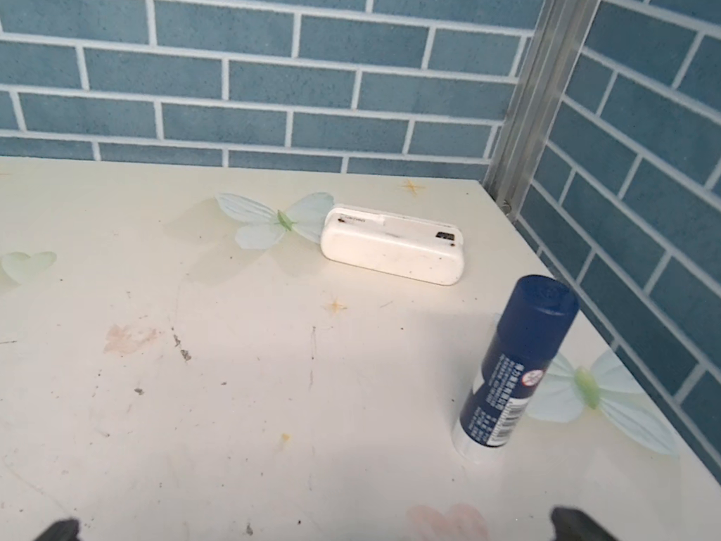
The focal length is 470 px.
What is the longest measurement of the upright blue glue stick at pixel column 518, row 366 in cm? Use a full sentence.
The estimate for the length of the upright blue glue stick at pixel column 518, row 366 is 9.8 cm.
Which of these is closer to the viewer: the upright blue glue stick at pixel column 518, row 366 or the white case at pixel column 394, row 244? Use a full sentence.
Between the white case at pixel column 394, row 244 and the upright blue glue stick at pixel column 518, row 366, the nearer to the camera turns out to be the upright blue glue stick.
